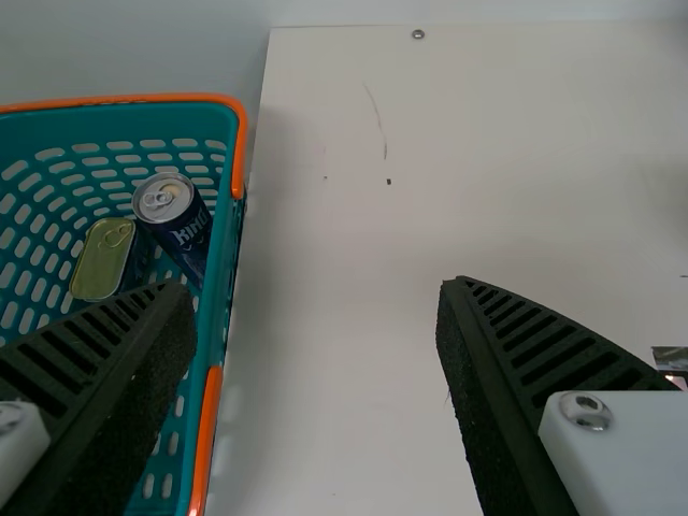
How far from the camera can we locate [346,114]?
1.384 feet

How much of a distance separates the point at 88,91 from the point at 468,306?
0.64 meters

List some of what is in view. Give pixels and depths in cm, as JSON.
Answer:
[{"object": "basket wall", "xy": [220, 312], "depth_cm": 28.2}]

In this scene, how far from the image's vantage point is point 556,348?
85 millimetres

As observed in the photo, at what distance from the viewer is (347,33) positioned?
0.48 meters

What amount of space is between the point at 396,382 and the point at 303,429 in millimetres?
73

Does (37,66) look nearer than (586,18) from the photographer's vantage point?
No

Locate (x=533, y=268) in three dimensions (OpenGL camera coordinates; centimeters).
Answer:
(15.4, -1.4, -33.9)

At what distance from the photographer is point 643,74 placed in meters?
0.43

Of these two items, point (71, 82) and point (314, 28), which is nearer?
point (314, 28)

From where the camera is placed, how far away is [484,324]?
0.10m

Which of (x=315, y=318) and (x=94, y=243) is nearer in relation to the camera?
(x=315, y=318)

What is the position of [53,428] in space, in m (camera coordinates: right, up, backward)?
(-0.048, -0.029, -0.068)

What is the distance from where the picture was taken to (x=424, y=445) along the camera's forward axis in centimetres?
28.3

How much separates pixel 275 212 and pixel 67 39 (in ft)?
1.23

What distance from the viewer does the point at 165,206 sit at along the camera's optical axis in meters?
0.36

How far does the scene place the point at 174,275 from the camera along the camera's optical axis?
19.82 inches

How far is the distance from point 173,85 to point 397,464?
53.0 centimetres
